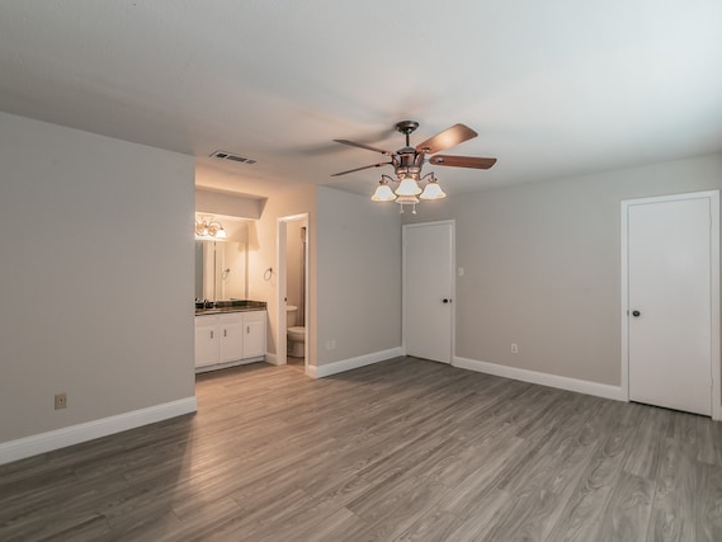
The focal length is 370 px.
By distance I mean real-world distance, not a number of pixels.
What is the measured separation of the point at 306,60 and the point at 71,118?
2.00 meters

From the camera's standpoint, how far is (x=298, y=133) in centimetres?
293

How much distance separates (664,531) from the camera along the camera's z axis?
2.03 m

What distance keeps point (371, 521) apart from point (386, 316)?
3.70 metres

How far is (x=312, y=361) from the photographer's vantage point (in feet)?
15.7

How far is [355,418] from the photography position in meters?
3.45

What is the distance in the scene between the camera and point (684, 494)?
7.72 ft

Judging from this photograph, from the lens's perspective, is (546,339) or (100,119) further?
(546,339)

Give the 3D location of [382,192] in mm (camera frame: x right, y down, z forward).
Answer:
(160, -601, 2800)

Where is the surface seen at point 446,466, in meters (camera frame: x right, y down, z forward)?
(0.60, 1.39, 2.63)

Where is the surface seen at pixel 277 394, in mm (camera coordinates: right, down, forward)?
(-950, 1388, 4095)

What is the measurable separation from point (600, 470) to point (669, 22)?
106 inches

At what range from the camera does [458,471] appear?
8.44ft

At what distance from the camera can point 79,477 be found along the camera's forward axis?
7.85 ft

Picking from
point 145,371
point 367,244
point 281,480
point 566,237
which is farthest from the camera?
point 367,244

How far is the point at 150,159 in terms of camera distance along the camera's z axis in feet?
10.7

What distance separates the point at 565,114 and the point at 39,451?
4585 millimetres

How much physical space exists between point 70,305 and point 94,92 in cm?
164

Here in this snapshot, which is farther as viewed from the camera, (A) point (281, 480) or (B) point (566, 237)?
(B) point (566, 237)

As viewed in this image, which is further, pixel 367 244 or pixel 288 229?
pixel 288 229

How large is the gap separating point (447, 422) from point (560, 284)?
7.32 ft

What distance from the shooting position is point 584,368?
4.24 metres

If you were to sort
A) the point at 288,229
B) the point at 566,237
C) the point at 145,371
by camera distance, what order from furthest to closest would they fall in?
the point at 288,229
the point at 566,237
the point at 145,371
